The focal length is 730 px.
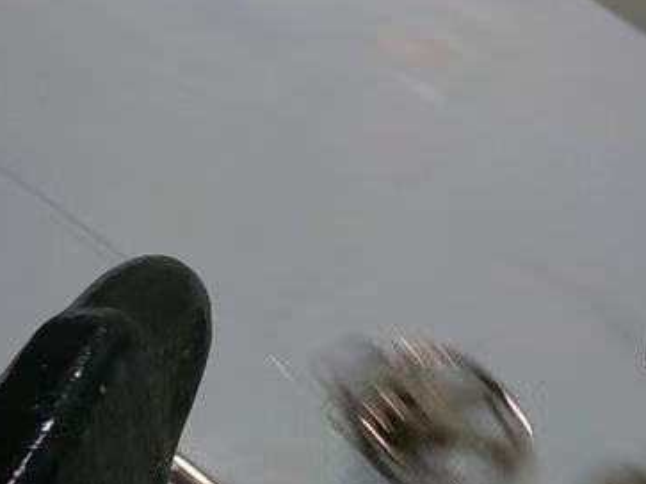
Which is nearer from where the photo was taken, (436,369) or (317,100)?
(436,369)

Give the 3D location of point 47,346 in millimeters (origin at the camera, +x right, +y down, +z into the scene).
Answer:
(-27, 10, 73)

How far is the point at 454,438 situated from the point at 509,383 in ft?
0.10

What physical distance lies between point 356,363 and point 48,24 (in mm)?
217

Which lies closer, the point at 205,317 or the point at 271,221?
the point at 205,317

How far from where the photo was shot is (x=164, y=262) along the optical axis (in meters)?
0.10

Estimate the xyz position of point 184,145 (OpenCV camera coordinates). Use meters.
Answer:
(-0.047, -0.033, 0.255)

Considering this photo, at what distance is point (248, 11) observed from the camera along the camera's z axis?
1.344 ft

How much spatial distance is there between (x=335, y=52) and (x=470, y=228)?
16.9 centimetres

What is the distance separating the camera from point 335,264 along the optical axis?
0.718 ft

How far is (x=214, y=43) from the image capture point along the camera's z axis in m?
0.35

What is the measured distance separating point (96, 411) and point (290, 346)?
0.12 m

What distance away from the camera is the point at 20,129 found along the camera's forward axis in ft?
0.77

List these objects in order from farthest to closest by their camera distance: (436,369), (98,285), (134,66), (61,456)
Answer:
(134,66) > (436,369) > (98,285) > (61,456)

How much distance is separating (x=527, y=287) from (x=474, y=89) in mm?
204

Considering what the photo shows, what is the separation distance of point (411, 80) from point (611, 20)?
54.4cm

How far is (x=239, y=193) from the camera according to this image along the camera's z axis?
23.8 cm

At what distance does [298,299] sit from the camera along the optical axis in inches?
7.83

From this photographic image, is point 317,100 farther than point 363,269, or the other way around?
point 317,100

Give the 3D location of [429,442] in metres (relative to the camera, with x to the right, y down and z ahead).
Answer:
(0.025, 0.046, 0.167)

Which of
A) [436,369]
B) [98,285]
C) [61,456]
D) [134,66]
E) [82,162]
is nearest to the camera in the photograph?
[61,456]

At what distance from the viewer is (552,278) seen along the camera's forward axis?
0.25 metres

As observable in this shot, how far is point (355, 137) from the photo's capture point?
30.5cm
